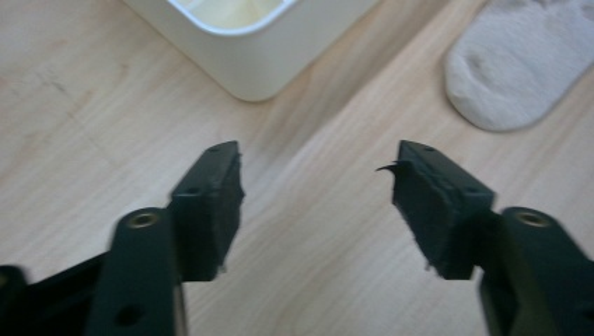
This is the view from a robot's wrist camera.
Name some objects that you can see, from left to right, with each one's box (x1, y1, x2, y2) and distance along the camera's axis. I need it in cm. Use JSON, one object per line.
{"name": "white plastic bin", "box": [125, 0, 378, 101], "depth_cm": 15.9}
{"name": "gray sock", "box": [446, 0, 594, 132], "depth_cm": 22.5}

